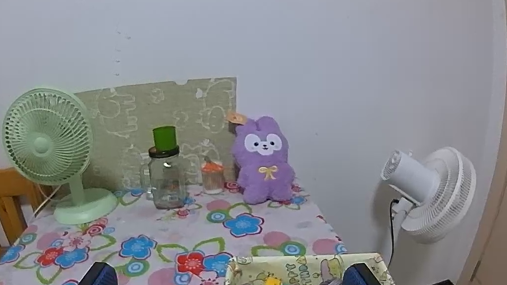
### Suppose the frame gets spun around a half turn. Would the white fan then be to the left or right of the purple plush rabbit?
left

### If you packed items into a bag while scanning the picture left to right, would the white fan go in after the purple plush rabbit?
yes

